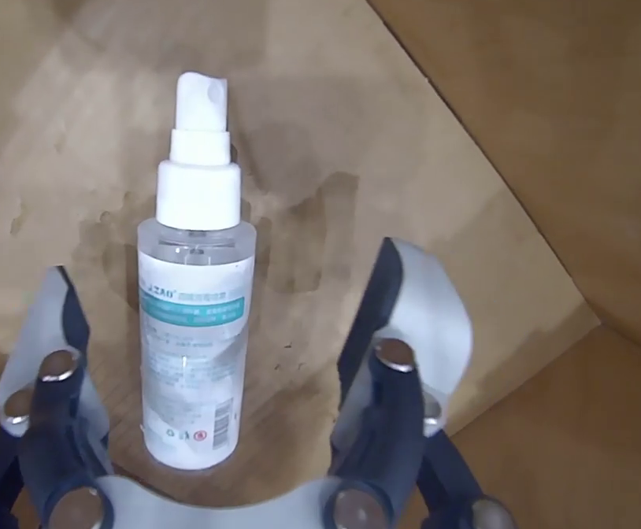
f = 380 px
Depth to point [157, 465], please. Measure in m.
0.189 m

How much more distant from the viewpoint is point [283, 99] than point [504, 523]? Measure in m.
0.057 m

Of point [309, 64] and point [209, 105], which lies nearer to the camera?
Point [209, 105]

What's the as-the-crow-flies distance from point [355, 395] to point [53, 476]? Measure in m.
0.058 m

